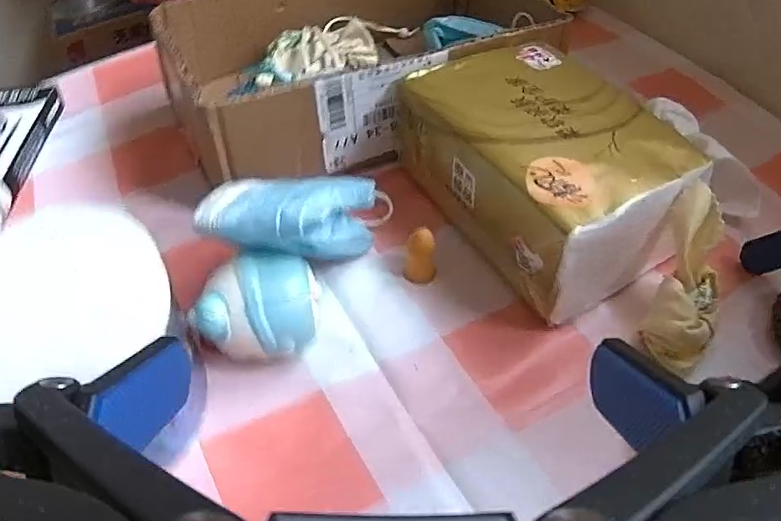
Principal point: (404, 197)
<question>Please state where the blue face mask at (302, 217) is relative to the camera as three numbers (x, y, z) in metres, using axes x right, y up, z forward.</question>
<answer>(-0.033, -0.008, 0.230)</answer>
